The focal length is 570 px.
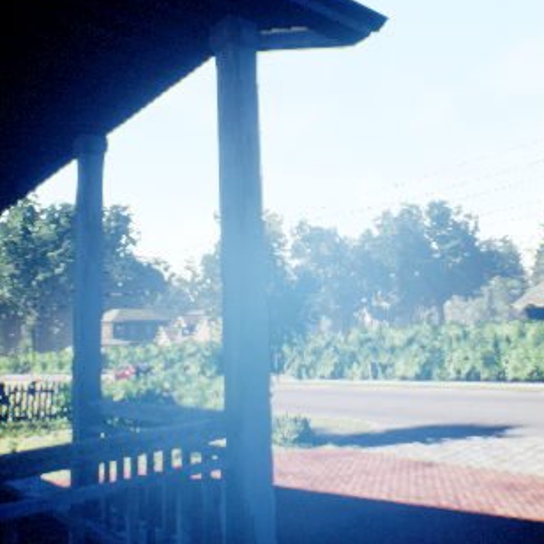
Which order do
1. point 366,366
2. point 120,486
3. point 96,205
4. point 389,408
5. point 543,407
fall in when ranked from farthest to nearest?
point 366,366
point 389,408
point 543,407
point 96,205
point 120,486

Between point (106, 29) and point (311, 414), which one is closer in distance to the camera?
point (106, 29)

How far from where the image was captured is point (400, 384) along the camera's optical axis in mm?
31875

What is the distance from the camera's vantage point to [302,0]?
3.17 meters

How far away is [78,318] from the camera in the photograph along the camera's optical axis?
535 cm

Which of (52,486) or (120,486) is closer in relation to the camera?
(120,486)

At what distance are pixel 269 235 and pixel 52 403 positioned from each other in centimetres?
979

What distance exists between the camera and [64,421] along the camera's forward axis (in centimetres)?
2063

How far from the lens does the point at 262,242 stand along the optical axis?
343 centimetres

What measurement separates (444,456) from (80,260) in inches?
426

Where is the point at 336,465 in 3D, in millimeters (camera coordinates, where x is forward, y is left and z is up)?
(12739, -1480, -4241)

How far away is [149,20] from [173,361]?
55918 millimetres

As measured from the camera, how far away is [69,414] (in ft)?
67.8

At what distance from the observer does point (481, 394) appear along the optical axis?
984 inches

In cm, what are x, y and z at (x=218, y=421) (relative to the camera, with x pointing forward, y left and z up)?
(317, 27, -79)

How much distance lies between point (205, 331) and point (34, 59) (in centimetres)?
6917

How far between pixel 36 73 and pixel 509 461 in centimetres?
1197

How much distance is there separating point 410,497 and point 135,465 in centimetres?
637

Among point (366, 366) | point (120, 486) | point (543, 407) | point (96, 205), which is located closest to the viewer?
point (120, 486)

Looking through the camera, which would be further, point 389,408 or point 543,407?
point 389,408

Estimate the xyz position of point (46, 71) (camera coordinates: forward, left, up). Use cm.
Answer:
(423, 161, 147)

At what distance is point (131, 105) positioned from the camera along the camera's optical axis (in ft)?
15.8

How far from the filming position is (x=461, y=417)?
1882 cm
